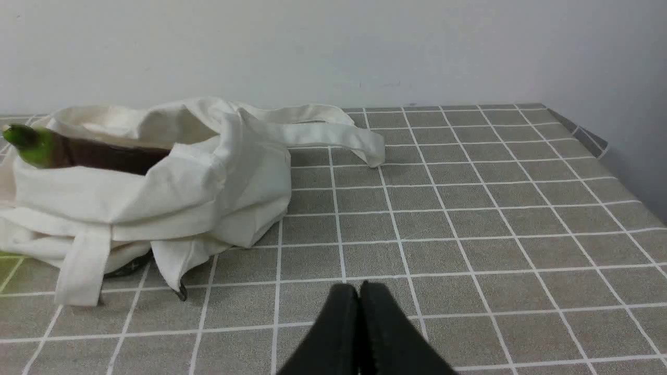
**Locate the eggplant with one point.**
(78, 153)

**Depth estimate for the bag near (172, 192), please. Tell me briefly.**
Approximately 298 mm.

